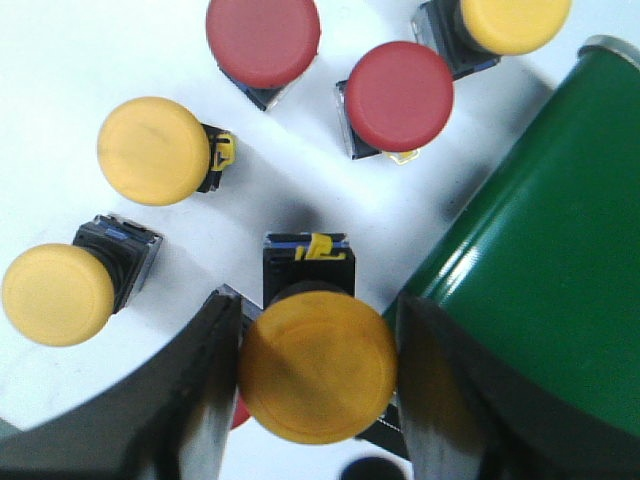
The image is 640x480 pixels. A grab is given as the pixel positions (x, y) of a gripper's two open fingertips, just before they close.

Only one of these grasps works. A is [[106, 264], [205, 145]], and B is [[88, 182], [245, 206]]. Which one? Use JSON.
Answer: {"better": "B", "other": "finger_hits_object"}

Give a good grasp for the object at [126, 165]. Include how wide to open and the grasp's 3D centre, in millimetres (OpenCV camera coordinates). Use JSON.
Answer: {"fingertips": [[166, 76], [178, 224]], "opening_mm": 60, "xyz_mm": [-60, -27, 201]}

